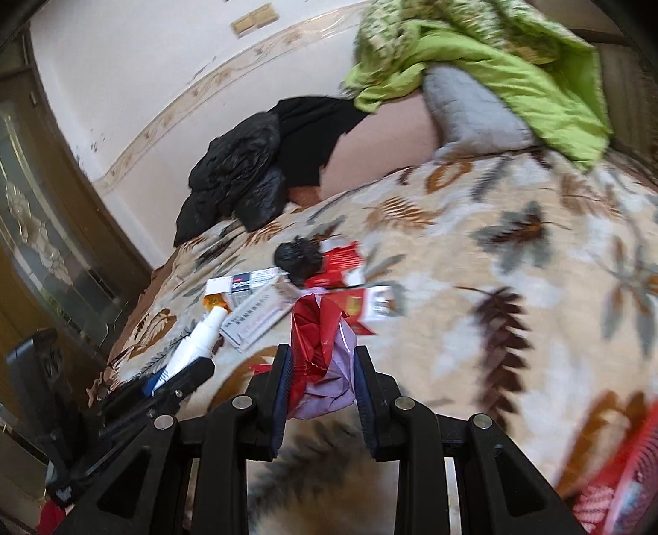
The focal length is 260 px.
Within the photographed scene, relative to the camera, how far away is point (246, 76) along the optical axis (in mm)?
757

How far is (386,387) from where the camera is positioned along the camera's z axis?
0.282 feet

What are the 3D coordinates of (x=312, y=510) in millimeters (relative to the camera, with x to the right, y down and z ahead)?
(-11, 196, 144)

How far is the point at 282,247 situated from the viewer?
40.4cm

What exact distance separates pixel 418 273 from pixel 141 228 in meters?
1.350

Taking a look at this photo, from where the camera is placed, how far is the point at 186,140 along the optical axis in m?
0.878

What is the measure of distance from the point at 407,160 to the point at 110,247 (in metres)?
1.279

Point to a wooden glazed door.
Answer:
[33, 229]

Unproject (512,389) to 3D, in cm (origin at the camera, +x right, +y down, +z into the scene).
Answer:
(14.8, 9.4, 15.5)

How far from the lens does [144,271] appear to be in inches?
42.43

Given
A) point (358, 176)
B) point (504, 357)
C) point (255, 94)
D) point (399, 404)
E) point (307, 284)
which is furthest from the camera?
point (255, 94)

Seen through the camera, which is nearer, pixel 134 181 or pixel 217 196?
pixel 217 196

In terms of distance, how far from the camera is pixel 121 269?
37.68 inches

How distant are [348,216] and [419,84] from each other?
0.478 metres

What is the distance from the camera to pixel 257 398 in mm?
78

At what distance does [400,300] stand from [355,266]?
9.1 centimetres

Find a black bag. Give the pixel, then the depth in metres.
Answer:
(299, 258), 0.349 metres

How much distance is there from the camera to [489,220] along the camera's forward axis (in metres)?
0.328
